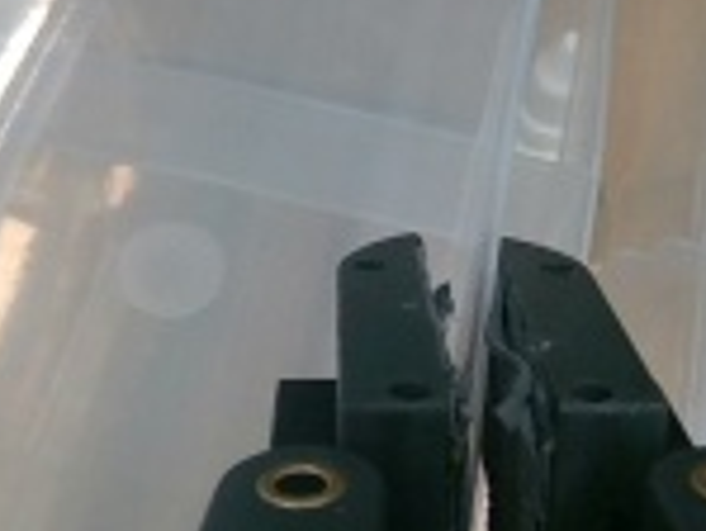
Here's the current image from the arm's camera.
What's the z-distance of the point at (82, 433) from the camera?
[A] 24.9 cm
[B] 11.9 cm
A
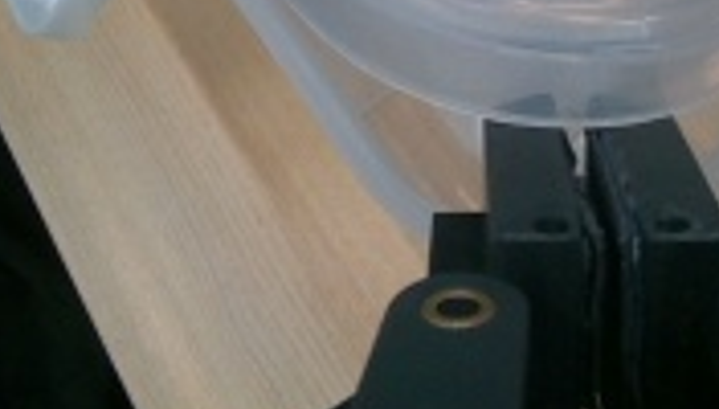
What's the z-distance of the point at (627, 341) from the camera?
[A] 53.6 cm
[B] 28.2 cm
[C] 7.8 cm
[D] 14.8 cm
C
